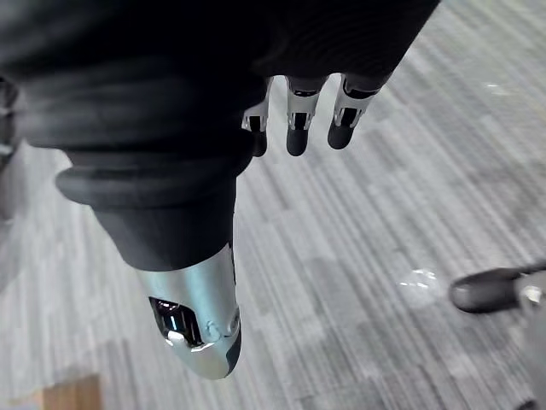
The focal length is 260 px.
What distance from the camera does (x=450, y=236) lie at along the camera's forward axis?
1.780ft

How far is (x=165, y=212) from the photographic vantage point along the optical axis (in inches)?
2.41

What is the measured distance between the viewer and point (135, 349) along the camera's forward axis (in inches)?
30.80

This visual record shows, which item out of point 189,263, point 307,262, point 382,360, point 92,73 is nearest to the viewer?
point 92,73

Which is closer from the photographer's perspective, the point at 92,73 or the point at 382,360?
the point at 92,73

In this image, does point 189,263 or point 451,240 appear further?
point 451,240

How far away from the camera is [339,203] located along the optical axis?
65.2 cm

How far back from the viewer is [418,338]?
51.9 cm

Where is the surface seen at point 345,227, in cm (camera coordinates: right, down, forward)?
(19.8, 3.4, 63.0)

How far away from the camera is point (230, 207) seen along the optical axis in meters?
0.07

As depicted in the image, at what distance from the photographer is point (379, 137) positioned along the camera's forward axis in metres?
0.66

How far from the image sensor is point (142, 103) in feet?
0.15

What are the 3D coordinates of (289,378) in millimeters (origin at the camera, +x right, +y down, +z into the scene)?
(58, 373, 587)

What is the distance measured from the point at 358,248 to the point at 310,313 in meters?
0.19

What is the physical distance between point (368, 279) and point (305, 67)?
0.59 meters

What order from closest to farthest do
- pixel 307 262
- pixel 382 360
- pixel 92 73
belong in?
pixel 92 73, pixel 382 360, pixel 307 262

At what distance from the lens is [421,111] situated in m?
0.64

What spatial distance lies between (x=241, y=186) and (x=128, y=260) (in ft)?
2.36

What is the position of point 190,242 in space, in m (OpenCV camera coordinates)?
(-0.019, 0.007, 0.068)

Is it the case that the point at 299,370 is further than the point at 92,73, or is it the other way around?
the point at 299,370

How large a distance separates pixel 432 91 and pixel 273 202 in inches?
19.22

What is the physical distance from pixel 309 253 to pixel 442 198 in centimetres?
31.7

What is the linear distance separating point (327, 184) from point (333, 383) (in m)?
0.46
